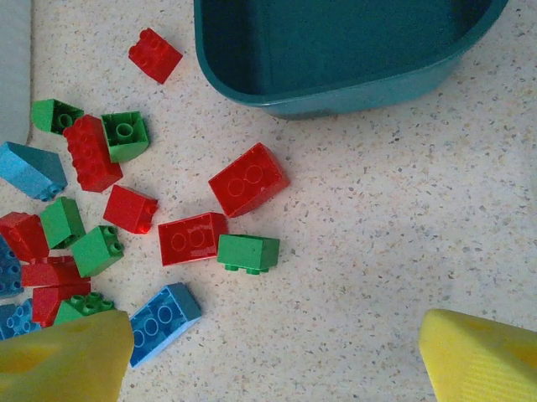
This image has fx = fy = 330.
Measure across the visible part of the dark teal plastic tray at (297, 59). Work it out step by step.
True size ≈ 13.9 cm
Edge pixels: (198, 59), (459, 59)
Size in the image = 459 − 198 = 261 px
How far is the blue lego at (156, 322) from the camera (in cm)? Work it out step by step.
True size ≈ 3.4 cm
Edge pixels: (143, 307), (171, 341)
Size in the image = √((171 − 143)² + (341 − 307)²) = 44 px
Depth = focal length × true size / size in the image = 330 × 3.4 / 44 = 25.5 cm
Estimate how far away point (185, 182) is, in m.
0.271
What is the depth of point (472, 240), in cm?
19.3
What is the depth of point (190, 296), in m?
0.251
